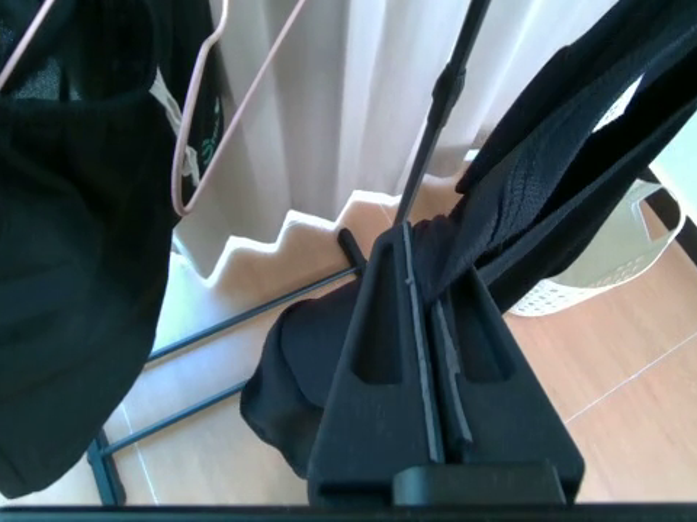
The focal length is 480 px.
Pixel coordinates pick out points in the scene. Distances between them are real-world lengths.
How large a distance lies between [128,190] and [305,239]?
3.148 ft

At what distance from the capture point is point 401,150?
3.908 feet

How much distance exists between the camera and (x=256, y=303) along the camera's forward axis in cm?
127.5

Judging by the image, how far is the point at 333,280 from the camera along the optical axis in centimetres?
131.2

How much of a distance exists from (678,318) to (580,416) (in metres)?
0.462

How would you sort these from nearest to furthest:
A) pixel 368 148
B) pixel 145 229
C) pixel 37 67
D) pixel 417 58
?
pixel 37 67 < pixel 145 229 < pixel 417 58 < pixel 368 148

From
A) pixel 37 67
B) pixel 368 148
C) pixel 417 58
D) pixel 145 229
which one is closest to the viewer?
pixel 37 67

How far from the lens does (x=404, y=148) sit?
1.193 m

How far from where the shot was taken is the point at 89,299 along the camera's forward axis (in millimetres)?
393

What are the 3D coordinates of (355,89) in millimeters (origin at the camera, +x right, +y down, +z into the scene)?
(13, -326, 899)

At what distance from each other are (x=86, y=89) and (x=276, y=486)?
3.257 feet

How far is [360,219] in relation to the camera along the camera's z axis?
139.4 cm

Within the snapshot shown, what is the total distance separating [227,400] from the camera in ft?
3.852

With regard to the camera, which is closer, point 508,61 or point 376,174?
point 508,61

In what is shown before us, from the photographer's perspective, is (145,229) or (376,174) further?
(376,174)

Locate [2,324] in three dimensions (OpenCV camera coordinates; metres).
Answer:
(-0.221, 0.041, 0.317)

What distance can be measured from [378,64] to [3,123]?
0.741 metres

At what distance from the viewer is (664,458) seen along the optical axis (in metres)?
1.190

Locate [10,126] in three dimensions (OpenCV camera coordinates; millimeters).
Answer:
(-190, -76, 280)

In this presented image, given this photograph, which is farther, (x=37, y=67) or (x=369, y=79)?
(x=369, y=79)

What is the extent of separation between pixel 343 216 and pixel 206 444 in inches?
27.33

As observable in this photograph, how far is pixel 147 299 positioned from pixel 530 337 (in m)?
1.084

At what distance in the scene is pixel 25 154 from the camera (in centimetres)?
29.9
